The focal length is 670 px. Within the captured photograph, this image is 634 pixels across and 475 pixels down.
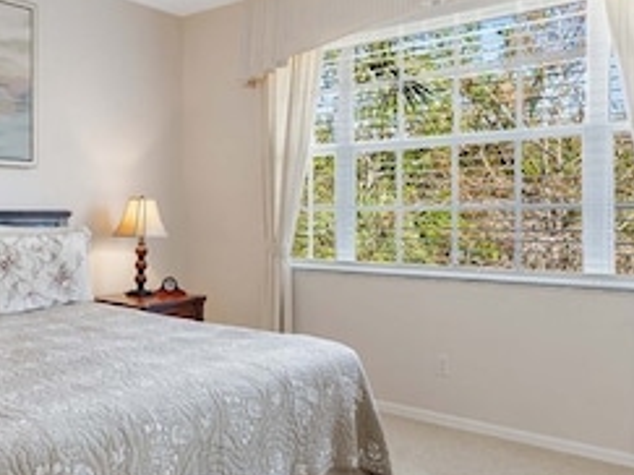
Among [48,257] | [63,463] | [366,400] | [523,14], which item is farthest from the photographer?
[523,14]

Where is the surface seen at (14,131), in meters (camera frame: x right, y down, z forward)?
(-1.72, -0.61, 3.51)

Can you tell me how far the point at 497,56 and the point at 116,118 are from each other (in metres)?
2.24

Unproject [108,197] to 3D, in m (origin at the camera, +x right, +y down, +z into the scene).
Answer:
(-1.38, -0.27, 4.23)

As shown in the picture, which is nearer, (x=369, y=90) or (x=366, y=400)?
(x=366, y=400)

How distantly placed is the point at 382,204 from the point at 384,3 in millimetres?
1161

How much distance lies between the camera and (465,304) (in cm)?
401

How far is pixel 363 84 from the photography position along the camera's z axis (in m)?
4.41

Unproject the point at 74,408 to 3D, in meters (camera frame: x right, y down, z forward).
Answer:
(-0.64, 0.45, 1.66)

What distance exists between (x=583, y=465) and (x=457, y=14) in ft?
7.70

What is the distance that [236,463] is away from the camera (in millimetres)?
2055

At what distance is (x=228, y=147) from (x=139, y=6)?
1.15 m

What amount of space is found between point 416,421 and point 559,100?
1.86 metres

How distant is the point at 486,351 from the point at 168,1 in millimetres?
2942

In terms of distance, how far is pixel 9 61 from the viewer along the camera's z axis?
346 cm

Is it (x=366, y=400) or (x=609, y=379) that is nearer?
(x=366, y=400)

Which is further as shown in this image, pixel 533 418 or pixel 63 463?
pixel 533 418

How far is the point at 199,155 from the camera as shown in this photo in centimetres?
484

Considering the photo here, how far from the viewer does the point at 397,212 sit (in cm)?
431

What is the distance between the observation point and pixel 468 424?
13.1 feet

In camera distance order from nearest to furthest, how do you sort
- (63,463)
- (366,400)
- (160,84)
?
(63,463)
(366,400)
(160,84)

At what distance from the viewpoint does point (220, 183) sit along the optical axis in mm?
4773

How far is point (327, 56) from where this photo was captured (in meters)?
4.44
